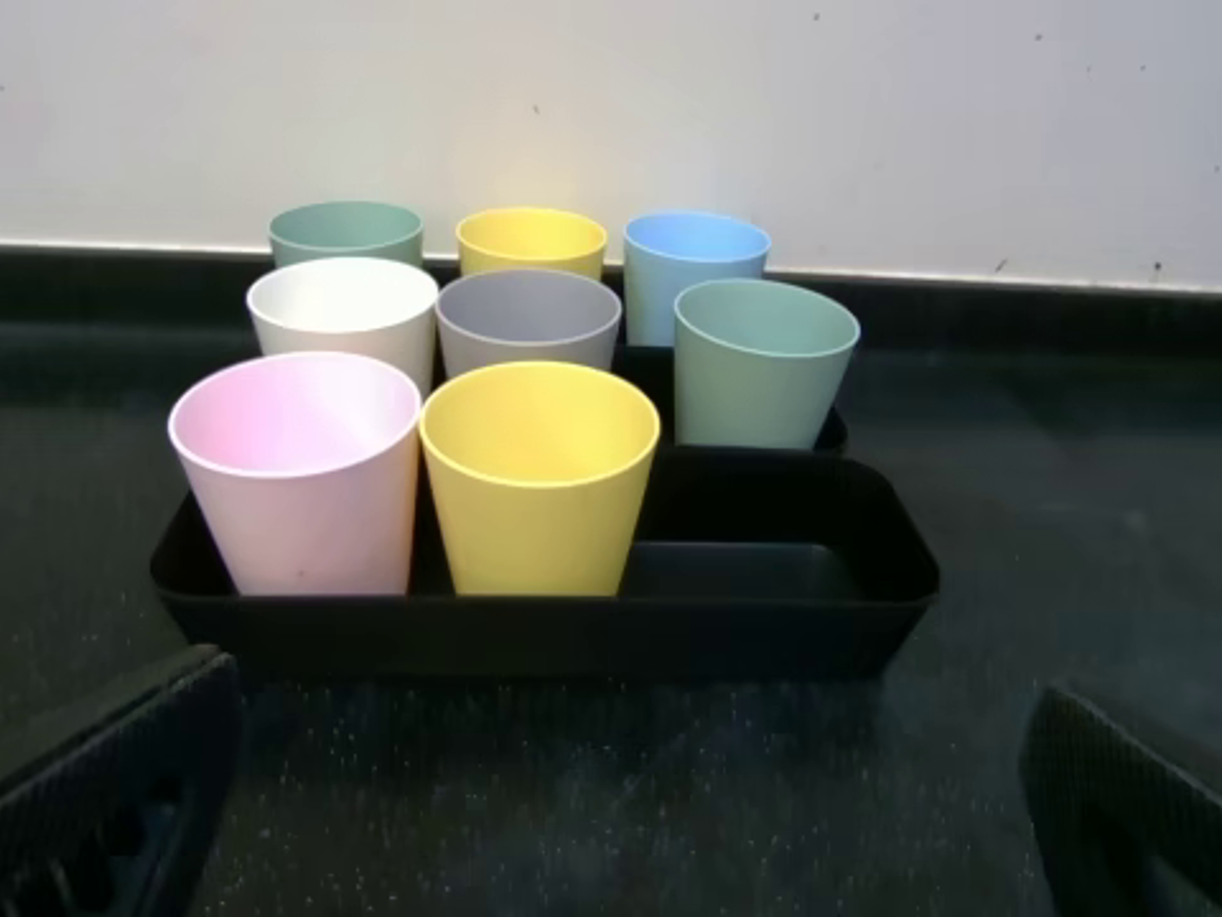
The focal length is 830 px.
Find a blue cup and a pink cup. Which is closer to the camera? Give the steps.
Blue cup: at (706, 233), depth ≈ 45.8 cm
Pink cup: at (294, 424), depth ≈ 28.0 cm
Comparison: 28.0 < 45.8
Closer: pink cup
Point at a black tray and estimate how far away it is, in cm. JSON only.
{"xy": [780, 571], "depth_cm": 33.9}
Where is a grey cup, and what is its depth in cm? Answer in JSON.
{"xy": [515, 314], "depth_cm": 36.9}
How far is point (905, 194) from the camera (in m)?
0.47
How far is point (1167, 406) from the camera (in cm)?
50.3
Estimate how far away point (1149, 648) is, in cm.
31.5
